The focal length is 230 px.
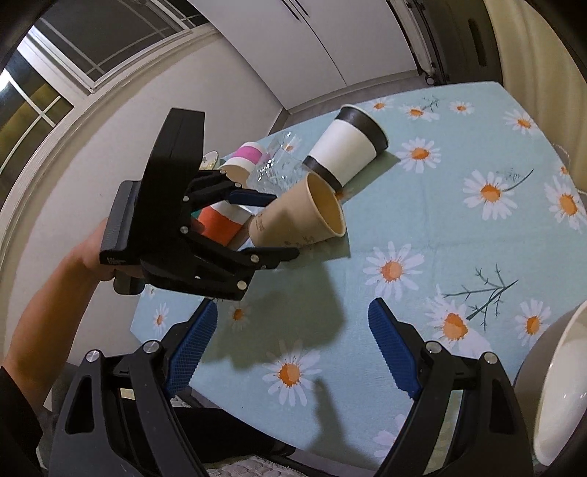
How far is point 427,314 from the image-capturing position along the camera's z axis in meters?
0.147

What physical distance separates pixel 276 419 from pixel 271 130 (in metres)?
1.539

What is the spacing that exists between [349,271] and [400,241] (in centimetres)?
5.6

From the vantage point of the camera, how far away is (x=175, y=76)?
77.3 cm

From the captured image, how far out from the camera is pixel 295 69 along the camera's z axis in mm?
1157

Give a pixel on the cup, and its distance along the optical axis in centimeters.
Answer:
(301, 213), 20.0 centimeters

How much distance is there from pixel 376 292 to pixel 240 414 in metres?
0.190

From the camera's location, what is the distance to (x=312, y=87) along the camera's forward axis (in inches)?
50.06

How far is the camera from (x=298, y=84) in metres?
1.266

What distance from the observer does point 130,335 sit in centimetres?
64.5

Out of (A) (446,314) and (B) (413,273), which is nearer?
(A) (446,314)

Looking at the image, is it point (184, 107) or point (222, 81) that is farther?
point (222, 81)

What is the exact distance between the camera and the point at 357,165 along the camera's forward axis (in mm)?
235

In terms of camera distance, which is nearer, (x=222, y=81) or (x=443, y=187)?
(x=443, y=187)

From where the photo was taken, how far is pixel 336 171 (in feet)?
0.756

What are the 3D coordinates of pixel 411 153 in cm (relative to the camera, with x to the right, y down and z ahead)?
(14.6, -10.8, 22.8)

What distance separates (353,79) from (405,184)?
1.399 metres

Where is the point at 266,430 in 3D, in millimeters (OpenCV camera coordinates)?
(-24, 181, 163)
